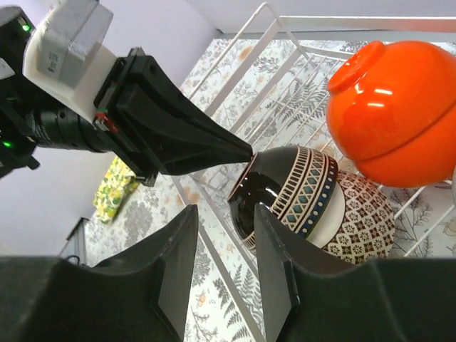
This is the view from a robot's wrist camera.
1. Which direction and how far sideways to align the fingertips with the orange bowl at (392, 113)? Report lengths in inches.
4.8 in right, roughly.
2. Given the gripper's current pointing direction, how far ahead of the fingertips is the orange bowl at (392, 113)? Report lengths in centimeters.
Roughly 8.3 cm ahead of the tips.
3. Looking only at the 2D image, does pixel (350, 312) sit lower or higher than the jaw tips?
Pixel (350, 312) is lower in the 2D image.
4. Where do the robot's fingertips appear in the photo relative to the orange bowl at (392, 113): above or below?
The robot's fingertips appear below the orange bowl at (392, 113) in the photo.
